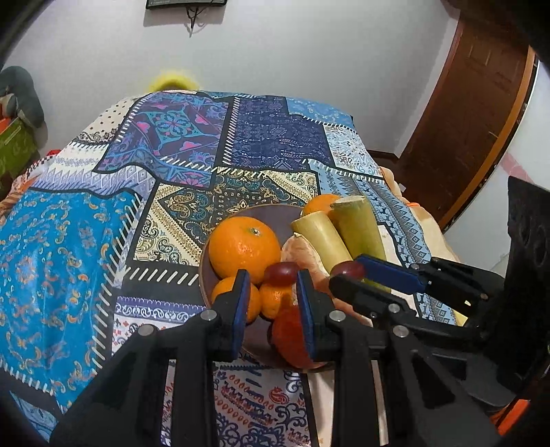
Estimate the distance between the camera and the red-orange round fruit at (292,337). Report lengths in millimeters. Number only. 119
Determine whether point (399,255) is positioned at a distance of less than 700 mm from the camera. yes
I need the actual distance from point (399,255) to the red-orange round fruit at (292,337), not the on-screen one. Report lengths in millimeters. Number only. 221
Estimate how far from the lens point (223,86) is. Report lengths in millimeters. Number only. 993
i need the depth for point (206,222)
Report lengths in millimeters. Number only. 235
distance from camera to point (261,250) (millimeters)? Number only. 169
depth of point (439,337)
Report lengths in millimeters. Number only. 65
